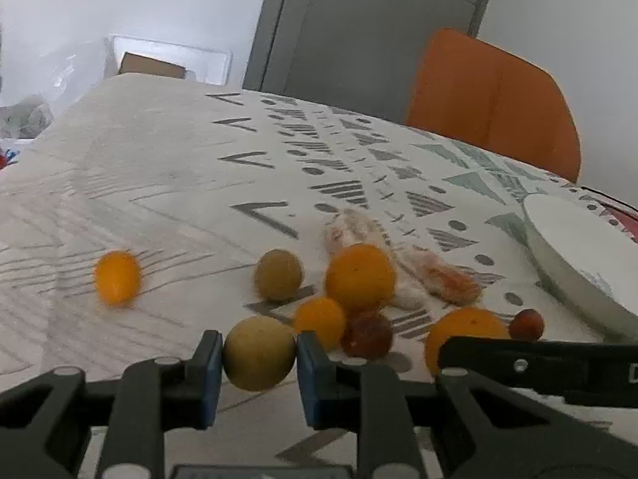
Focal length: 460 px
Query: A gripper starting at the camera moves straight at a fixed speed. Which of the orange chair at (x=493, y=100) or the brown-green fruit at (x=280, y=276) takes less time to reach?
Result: the brown-green fruit
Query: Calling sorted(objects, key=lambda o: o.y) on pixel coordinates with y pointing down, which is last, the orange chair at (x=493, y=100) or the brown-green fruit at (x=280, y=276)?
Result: the brown-green fruit
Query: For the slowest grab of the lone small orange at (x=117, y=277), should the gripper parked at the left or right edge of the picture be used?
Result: right
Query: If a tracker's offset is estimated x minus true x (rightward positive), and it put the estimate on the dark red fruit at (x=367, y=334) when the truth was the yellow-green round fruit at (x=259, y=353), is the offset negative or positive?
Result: positive
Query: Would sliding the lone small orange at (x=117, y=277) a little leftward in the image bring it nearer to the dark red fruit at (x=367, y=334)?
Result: no
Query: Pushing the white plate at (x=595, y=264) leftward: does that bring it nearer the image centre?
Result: yes
